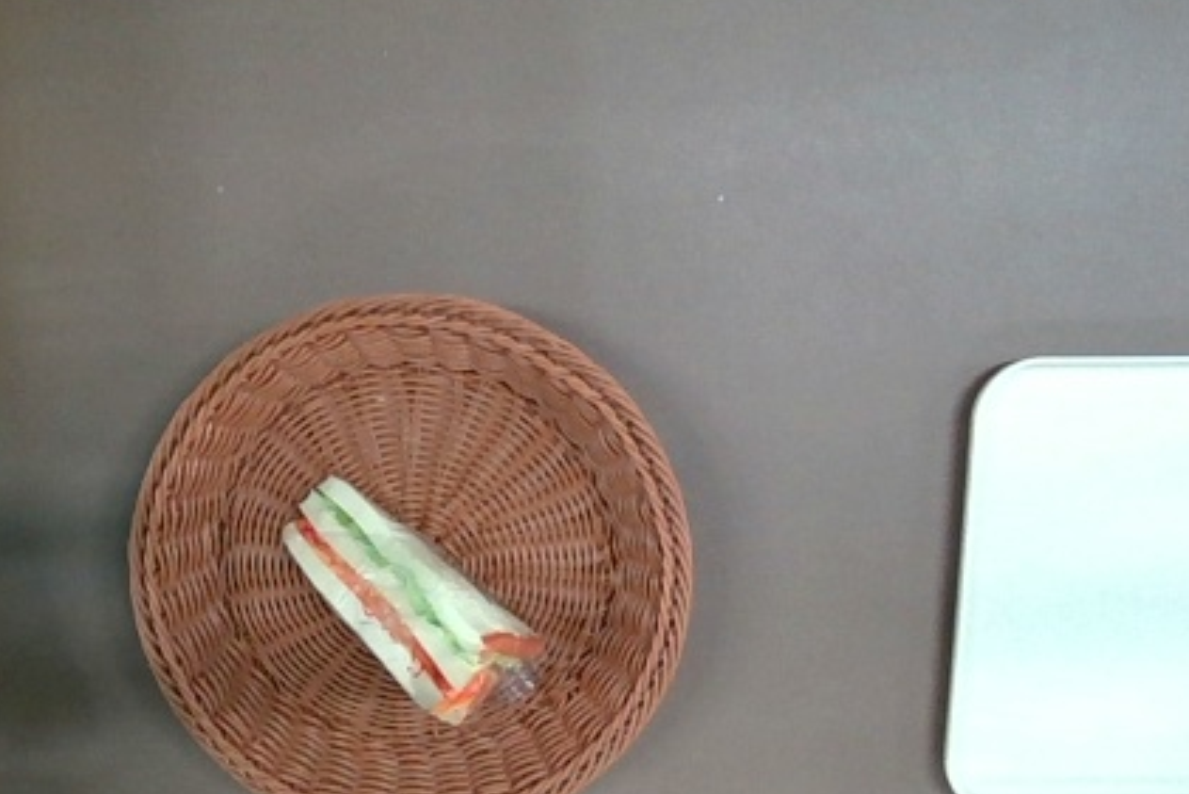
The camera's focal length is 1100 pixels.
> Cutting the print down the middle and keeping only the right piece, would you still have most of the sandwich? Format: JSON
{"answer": "no"}
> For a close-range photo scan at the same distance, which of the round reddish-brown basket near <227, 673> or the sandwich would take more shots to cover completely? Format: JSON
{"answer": "the round reddish-brown basket"}
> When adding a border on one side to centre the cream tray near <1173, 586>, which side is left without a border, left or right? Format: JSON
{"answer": "left"}
